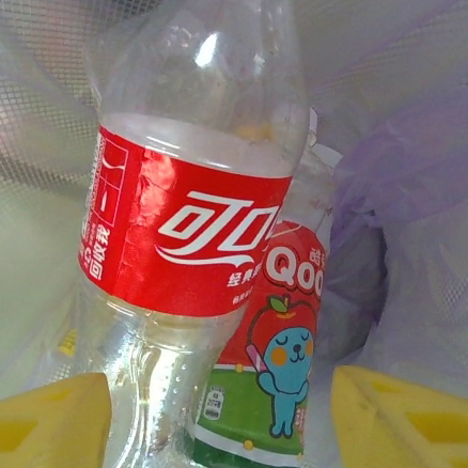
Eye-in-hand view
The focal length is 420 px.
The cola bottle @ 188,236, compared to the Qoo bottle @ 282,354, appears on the left side in the image.
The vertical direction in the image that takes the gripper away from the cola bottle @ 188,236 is down.
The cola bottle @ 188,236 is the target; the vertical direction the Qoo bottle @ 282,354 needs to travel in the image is up.
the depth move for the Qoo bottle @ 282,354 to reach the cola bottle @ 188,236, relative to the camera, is closer
